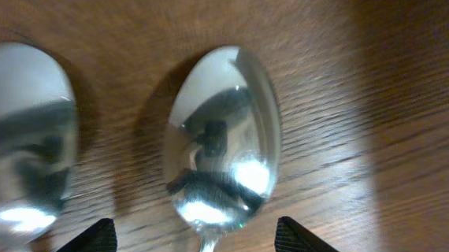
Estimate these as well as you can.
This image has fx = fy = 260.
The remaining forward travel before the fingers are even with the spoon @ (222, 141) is 1.0cm.
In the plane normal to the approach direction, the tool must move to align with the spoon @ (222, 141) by 1.0cm right and 3.2cm up.
